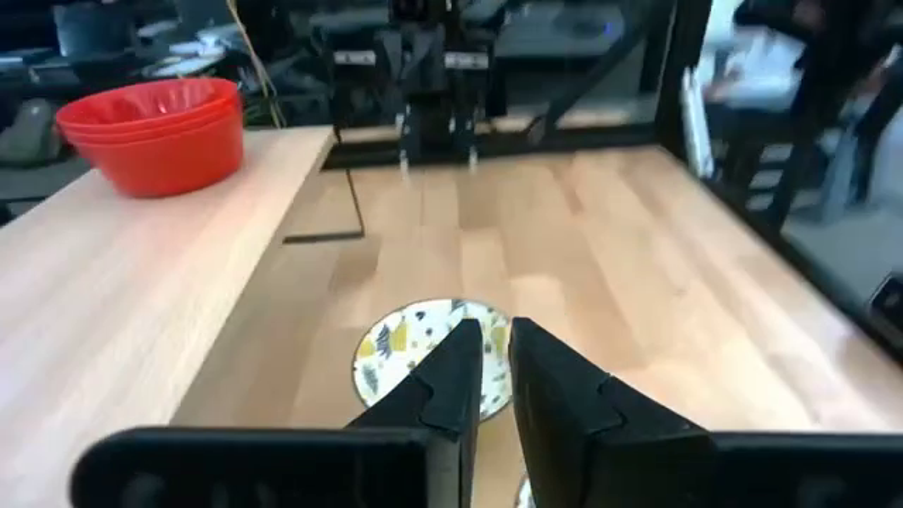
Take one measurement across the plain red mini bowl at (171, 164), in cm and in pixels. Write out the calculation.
True size ≈ 4.3 cm
Opposite edges: (158, 138), (169, 195)
Apparent size = sqrt((169 - 158)^2 + (195 - 138)^2) = 58 px
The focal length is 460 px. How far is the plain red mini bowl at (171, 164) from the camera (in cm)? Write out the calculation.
Depth = focal length * true size / apparent size = 460 * 4.3 / 58 = 34.1 cm
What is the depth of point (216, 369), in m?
0.210
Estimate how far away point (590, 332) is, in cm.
40.6
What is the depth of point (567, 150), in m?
0.739
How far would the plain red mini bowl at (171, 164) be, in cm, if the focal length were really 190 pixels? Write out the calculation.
Depth = focal length * true size / apparent size = 190 * 4.3 / 58 = 14.1 cm
